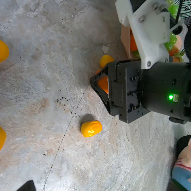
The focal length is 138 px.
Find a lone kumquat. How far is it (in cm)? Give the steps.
Location: (91, 128)
Endpoints: (80, 130), (102, 127)
Size in pixels = sqrt((102 - 80)^2 + (130 - 127)^2) = 22 px
Physical size: about 3.6 cm
Depth = focal length * physical size / size in pixels = 138 * 3.6 / 22 = 22.6 cm
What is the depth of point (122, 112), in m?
0.16
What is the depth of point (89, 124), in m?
0.22
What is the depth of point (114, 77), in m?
0.16
